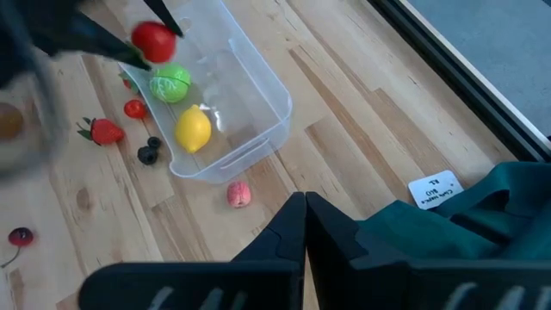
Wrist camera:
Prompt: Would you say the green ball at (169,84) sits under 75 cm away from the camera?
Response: yes

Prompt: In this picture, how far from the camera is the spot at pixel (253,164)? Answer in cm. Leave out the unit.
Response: 35.5

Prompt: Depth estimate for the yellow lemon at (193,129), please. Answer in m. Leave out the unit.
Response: 0.339

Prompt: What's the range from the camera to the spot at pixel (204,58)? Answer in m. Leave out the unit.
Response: 0.414

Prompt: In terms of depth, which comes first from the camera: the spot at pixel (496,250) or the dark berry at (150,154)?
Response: spot at pixel (496,250)

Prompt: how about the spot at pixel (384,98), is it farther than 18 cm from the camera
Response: yes

